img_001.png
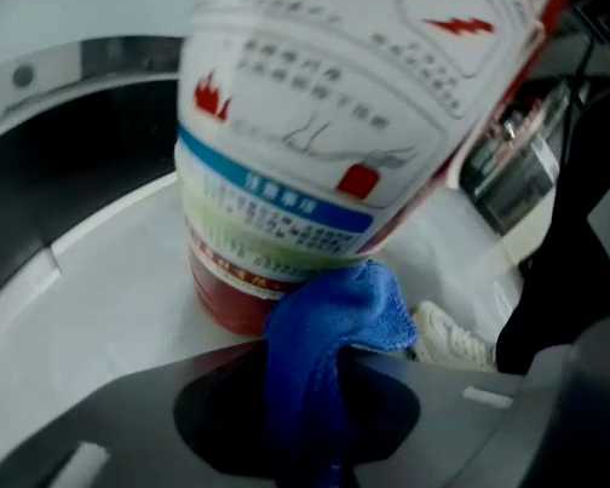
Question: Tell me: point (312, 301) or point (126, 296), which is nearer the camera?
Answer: point (312, 301)

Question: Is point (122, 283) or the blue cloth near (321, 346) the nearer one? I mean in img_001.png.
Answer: the blue cloth near (321, 346)

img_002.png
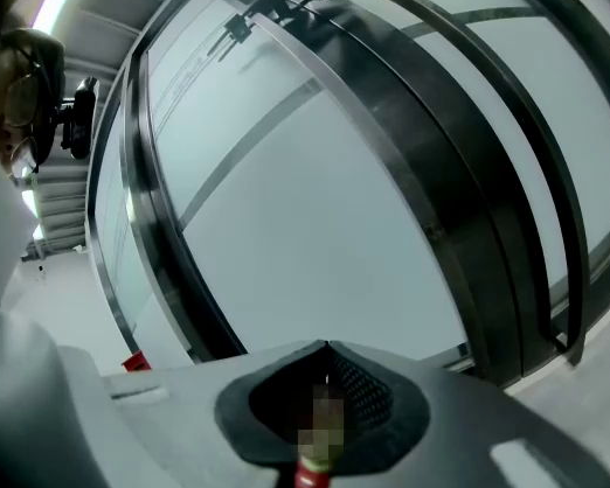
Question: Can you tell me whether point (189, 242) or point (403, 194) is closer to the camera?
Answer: point (403, 194)

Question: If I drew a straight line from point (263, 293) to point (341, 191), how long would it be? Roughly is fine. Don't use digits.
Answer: twenty-nine centimetres

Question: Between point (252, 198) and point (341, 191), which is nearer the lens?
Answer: point (341, 191)

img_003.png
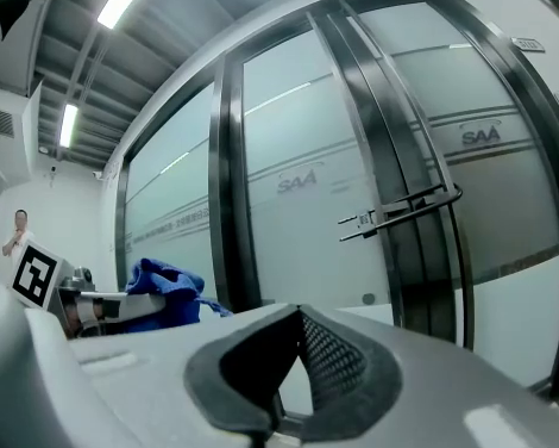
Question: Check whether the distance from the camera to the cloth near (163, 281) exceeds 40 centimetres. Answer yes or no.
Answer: no

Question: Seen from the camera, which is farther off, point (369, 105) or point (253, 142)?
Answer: point (253, 142)

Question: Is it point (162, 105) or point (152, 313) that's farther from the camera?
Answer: point (162, 105)

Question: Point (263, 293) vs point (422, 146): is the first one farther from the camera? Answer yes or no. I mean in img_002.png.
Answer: yes

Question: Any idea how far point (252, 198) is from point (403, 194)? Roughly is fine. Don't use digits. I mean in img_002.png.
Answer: thirty-one centimetres

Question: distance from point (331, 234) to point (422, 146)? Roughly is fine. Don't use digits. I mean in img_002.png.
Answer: twenty-three centimetres

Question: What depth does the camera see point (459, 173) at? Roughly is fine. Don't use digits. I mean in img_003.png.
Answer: forty-five centimetres

